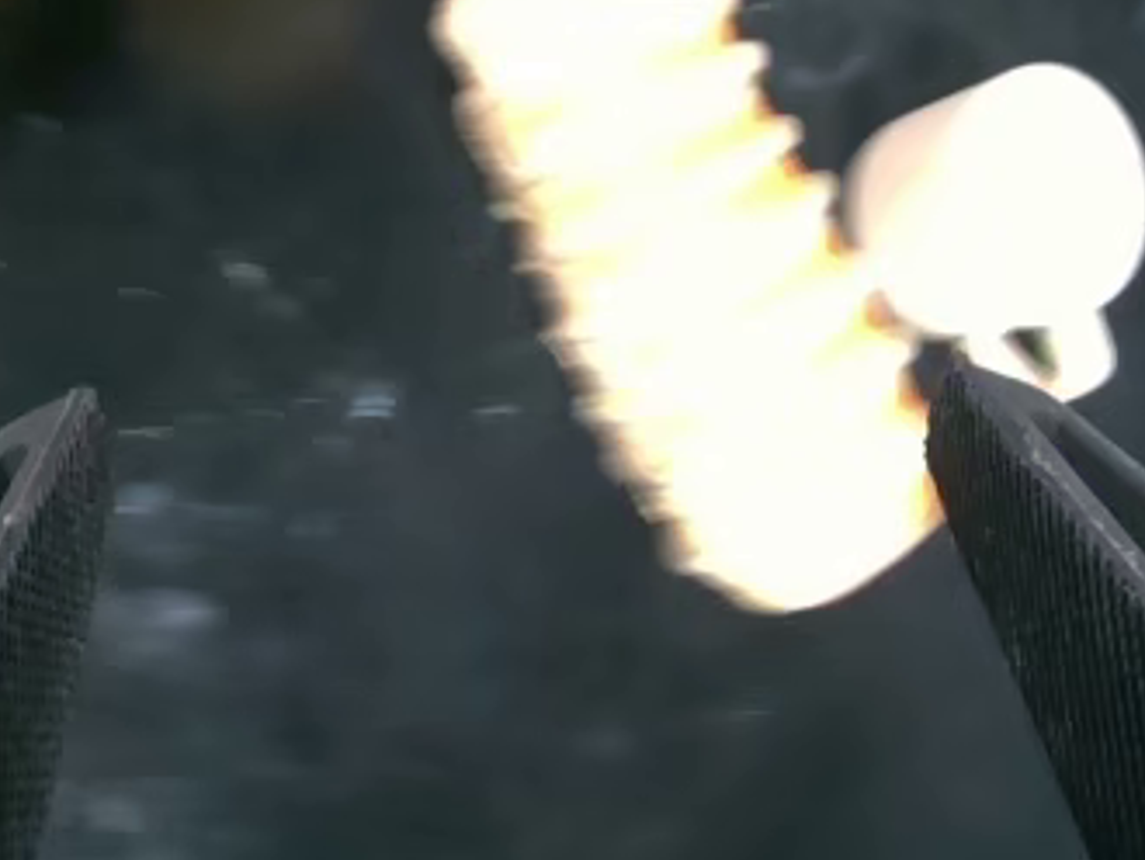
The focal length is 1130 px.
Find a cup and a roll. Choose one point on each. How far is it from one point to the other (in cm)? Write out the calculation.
Cup: at (1007, 182), depth ≈ 24.2 cm
Roll: at (692, 247), depth ≈ 21.7 cm
Gap across the image ≈ 7.7 cm
Depth gap = 24.2 − 21.7 = 2.5 cm
Total distance = √(gap across the image² + depth gap²) = √(7.7² + 2.5²) = 8.1 cm
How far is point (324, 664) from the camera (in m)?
0.220
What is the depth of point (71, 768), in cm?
20.3
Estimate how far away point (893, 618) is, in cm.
26.9
